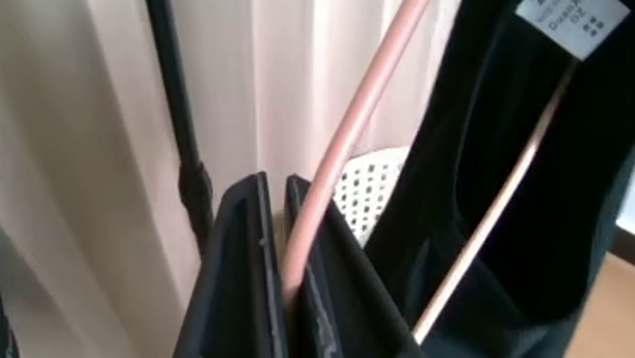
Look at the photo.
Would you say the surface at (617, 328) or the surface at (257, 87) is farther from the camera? the surface at (617, 328)
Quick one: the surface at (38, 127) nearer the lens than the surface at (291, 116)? yes
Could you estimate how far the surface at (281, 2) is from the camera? 76.9 cm
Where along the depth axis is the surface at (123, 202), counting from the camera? 75.2 cm
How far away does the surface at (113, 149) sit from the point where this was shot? 68.9 cm
